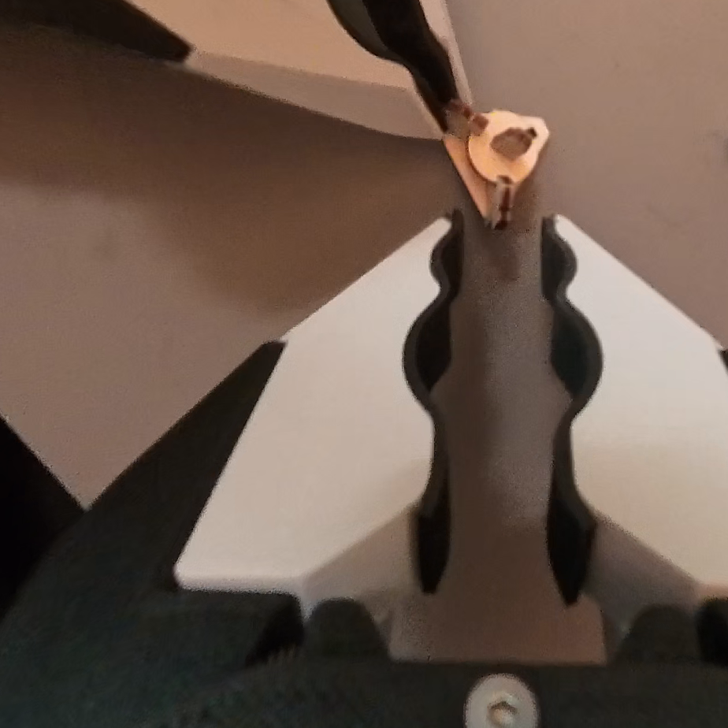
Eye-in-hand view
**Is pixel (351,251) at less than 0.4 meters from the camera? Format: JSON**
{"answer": true}

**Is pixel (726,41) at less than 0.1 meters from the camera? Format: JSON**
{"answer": false}

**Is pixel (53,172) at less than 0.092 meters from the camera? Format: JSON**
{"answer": false}

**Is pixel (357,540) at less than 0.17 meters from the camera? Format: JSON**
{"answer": true}

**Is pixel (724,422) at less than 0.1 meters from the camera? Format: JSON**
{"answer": true}

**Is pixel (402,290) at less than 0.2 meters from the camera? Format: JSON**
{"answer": true}

